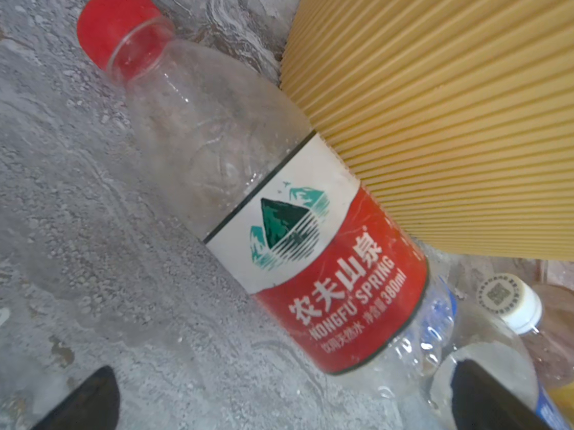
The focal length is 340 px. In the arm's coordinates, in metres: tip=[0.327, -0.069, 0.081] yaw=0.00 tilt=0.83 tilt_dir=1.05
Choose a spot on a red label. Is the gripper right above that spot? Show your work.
Red label: at (344, 306)
Going straight down, the gripper lands at: (205, 341)
Gap right in the image ≈ 0.025 m
Gap up in the image ≈ 0.018 m
Image right, in the arm's axes = (cos(yaw), sin(yaw)) = (cos(0.00), sin(0.00)) = (1.000, 0.000)
Image up, in the arm's axes = (-sin(yaw), cos(yaw)) = (0.000, 1.000)
Move = gap right * image right + gap up * image up = 0.025 * (1.000, 0.000) + 0.018 * (0.000, 1.000) = (0.025, 0.018) m
New position = tip + move = (0.327, -0.069) + (0.025, 0.018) = (0.352, -0.051) m
Length of the move = sqrt(0.025^2 + 0.018^2) = 0.031 m
Lined up (within 0.02 m)? 0.031 >= 0.02, so no
